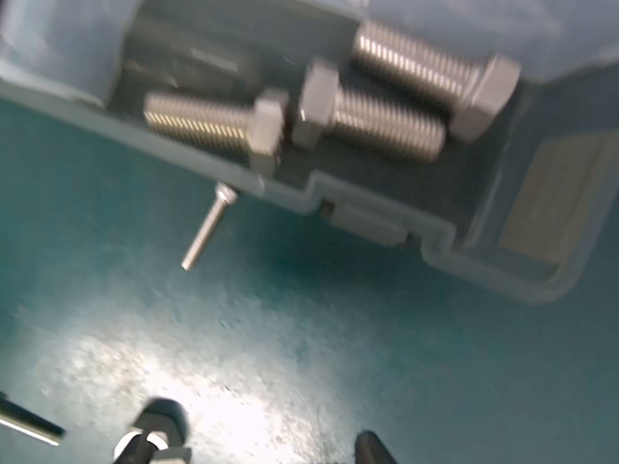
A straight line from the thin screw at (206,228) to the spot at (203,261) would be 1.3 cm long.
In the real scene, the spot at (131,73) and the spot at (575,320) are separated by 18.9 cm, point to point.
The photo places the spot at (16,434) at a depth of 14.6 cm.
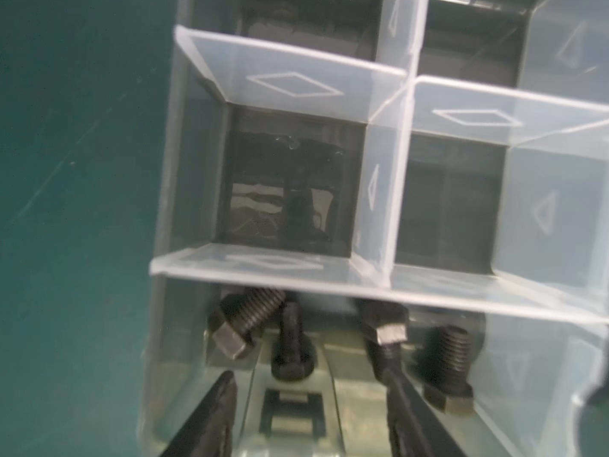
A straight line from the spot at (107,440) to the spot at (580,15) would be 27.8 cm long.
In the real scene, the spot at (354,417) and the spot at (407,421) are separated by 4.8 cm, point to point.
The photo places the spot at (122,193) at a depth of 14.3 cm.
